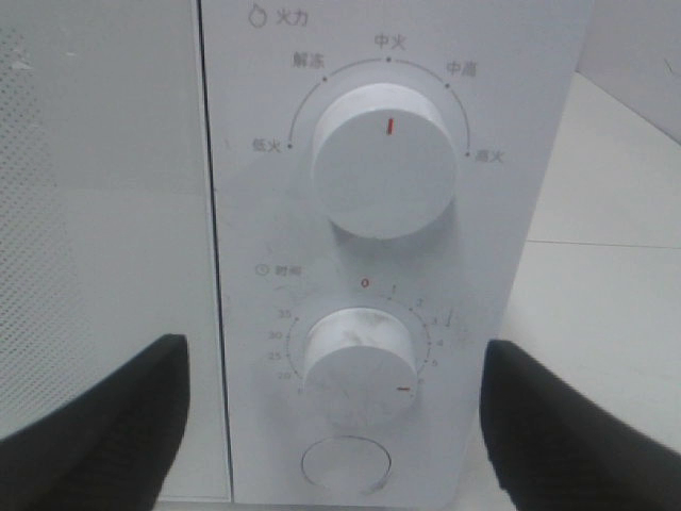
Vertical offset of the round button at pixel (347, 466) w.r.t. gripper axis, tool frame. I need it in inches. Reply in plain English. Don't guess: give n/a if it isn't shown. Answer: In the wrist view, the vertical jog that puts the tool tip in line with the round button at pixel (347, 466) is 3.5 inches down.
